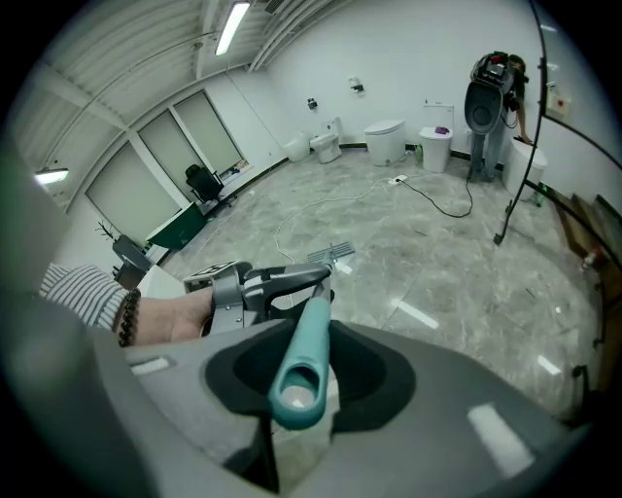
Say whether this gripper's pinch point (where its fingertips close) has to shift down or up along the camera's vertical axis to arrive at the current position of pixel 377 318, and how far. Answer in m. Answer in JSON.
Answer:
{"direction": "down", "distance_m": 0.301}

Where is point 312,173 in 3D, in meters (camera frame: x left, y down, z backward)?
(-0.004, -1.230, -2.256)

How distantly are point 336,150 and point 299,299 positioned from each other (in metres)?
2.629

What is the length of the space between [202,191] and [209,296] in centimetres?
347.8

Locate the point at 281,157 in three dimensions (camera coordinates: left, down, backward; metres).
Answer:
(0.822, -2.442, -3.509)

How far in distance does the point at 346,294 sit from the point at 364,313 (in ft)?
0.504

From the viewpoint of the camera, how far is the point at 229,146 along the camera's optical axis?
282.8 centimetres

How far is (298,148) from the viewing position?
294.9cm

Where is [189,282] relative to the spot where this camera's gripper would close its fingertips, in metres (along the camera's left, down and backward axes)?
(0.159, -0.007, -0.055)

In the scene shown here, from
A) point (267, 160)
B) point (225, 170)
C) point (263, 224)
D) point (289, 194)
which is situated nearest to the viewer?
point (263, 224)

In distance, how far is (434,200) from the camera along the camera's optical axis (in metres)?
1.006

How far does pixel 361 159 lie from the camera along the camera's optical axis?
2.050 meters

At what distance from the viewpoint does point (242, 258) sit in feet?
4.617

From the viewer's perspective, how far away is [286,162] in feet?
11.234

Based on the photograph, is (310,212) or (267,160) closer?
(310,212)

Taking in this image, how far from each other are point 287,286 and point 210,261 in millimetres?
1935

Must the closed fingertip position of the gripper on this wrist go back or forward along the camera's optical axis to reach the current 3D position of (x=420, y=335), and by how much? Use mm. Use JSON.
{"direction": "forward", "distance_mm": 432}

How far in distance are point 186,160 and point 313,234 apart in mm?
3516

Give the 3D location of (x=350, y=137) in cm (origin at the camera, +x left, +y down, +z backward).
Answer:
(-75.6, -220.0, -246.0)

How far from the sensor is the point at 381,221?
1.074 m

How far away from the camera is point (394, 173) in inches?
57.98

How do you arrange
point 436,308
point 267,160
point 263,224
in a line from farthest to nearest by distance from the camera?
point 267,160
point 263,224
point 436,308

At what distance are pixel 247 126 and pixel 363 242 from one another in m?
3.852

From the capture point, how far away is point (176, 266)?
80.07 inches

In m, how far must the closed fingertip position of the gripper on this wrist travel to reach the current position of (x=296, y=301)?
0.844

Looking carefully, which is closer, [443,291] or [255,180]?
[443,291]

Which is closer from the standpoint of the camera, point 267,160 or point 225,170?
point 225,170
